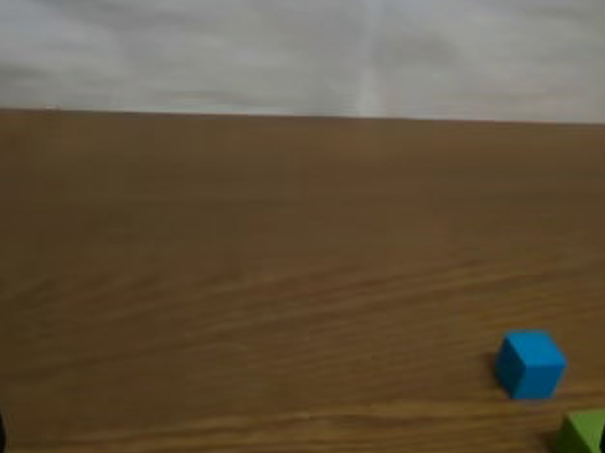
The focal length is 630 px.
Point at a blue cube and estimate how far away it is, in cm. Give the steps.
Position in the image: (530, 364)
Edges: (495, 364), (565, 364)
Apparent size = 565 - 495 = 70 px
Physical size ≈ 3.8 cm
Depth = focal length × physical size / apparent size = 630 × 3.8 / 70 = 34.2 cm
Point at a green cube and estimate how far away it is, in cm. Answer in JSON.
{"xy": [576, 448], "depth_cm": 30.7}
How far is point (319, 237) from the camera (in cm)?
47.2
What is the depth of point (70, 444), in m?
0.292
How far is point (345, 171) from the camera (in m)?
0.571
